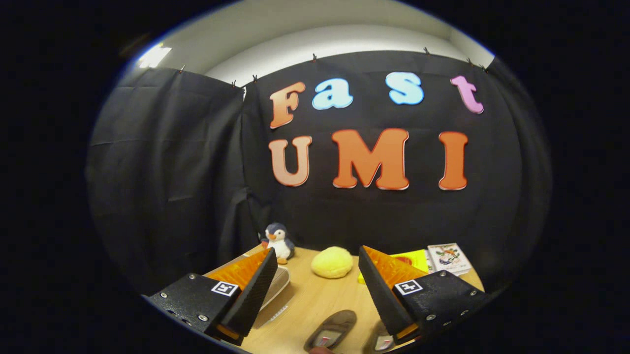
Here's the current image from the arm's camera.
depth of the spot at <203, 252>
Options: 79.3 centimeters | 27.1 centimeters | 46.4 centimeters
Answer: 79.3 centimeters
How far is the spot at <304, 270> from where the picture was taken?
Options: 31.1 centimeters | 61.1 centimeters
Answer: 61.1 centimeters
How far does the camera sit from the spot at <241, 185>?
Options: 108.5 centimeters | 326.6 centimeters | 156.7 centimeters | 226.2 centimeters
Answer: 108.5 centimeters
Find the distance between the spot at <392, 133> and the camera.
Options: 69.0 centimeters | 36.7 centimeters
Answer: 69.0 centimeters
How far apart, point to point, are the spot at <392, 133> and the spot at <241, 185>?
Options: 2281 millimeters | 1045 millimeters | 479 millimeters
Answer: 1045 millimeters
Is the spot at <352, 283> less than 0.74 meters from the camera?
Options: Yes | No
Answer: Yes
